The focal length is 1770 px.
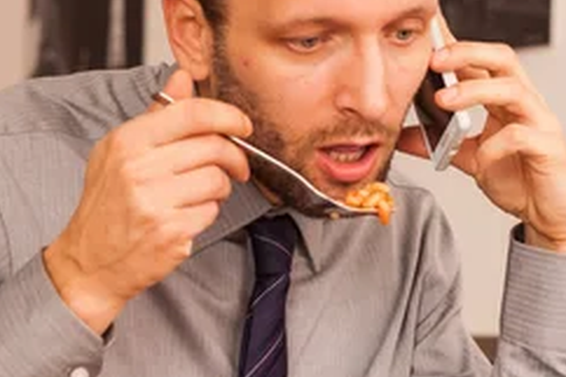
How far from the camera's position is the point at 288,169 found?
1.56 metres

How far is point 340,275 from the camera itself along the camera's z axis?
6.08ft

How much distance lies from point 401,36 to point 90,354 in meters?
0.47

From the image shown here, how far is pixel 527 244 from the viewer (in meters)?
1.69

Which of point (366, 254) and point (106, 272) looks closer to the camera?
point (106, 272)

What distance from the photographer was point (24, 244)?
1.65 metres

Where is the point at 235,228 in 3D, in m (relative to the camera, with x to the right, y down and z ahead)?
(-0.05, 0.04, 1.74)

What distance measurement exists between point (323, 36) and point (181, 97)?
0.55ft

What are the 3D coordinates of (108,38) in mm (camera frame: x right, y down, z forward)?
(-483, -415, 4914)

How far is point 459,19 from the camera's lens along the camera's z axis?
404cm

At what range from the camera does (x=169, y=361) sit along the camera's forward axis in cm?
170

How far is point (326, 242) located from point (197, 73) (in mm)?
222

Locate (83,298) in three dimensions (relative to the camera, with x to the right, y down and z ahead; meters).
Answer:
(-0.16, 0.09, 1.41)

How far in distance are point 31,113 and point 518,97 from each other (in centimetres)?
48

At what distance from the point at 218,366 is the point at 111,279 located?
0.34 m

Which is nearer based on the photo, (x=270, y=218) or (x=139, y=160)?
(x=139, y=160)

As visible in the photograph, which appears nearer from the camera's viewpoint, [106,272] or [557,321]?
[106,272]

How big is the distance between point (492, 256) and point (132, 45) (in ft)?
4.44

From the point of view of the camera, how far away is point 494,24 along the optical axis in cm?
398

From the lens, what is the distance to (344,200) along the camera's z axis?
170 centimetres

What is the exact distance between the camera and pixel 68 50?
16.6 feet
